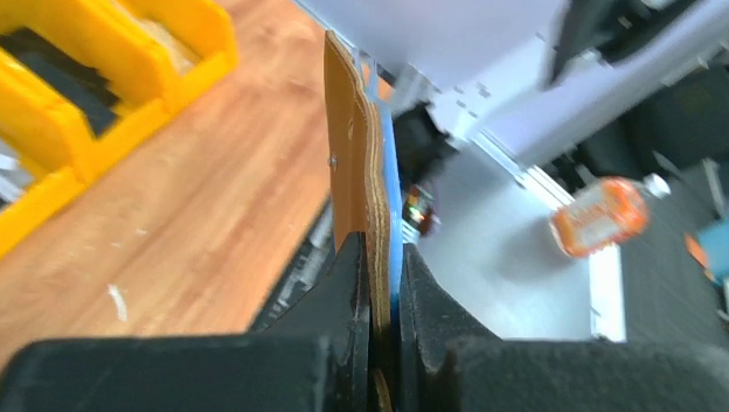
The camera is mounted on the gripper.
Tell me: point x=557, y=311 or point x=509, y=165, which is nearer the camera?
The closer one is point x=557, y=311.
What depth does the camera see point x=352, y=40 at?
I'd estimate 919 millimetres.
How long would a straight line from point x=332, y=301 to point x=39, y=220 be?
My estimate is 414 millimetres.
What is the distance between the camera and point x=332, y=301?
I'd estimate 96 millimetres.
